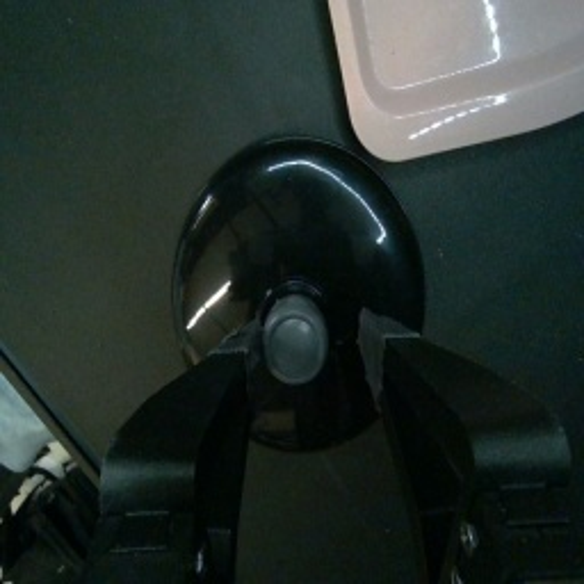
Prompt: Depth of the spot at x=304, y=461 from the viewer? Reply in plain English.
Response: The spot at x=304, y=461 sits about 0.201 meters away.

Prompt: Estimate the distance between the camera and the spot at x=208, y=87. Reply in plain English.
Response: Roughly 0.159 meters.

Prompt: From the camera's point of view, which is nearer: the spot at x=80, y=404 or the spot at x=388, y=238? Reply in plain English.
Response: The spot at x=388, y=238, I think.

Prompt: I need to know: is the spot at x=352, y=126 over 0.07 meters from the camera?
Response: yes

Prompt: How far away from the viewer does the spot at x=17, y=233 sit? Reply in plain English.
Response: Maybe 0.182 meters.

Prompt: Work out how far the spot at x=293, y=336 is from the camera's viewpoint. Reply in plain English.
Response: 0.139 meters, roughly.

